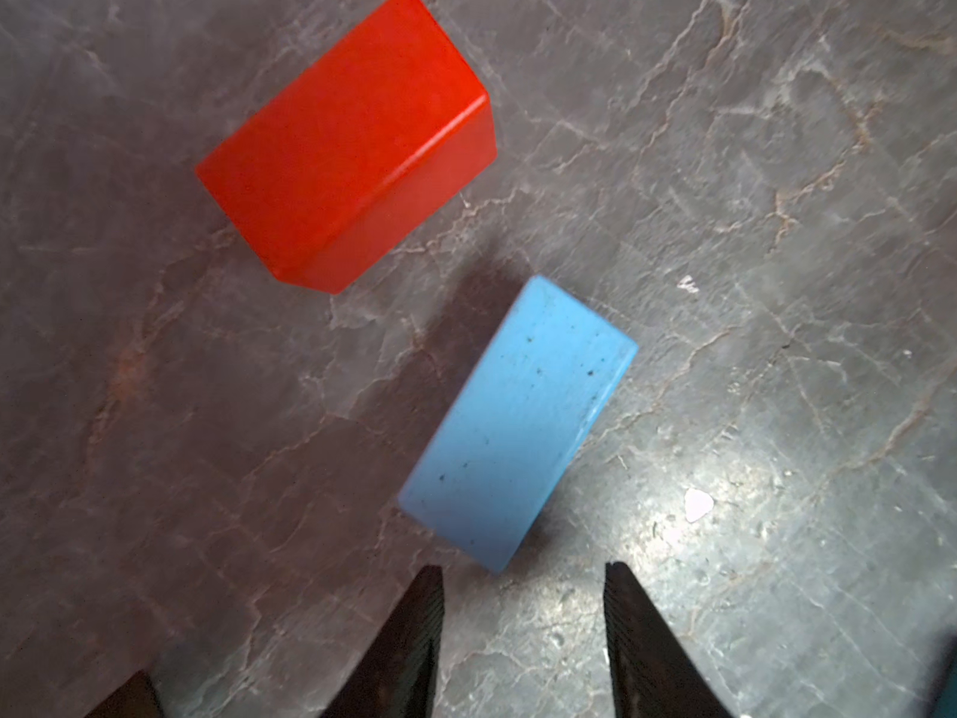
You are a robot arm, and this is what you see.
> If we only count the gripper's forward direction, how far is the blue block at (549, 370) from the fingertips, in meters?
around 0.018 meters
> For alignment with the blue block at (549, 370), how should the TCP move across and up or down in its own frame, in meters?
right: 0.006 meters / up: 0.044 meters
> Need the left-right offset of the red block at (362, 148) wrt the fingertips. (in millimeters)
left: 35 millimeters
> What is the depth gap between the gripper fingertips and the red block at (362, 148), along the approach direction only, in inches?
around 1.3 inches
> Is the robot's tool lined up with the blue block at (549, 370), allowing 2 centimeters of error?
no
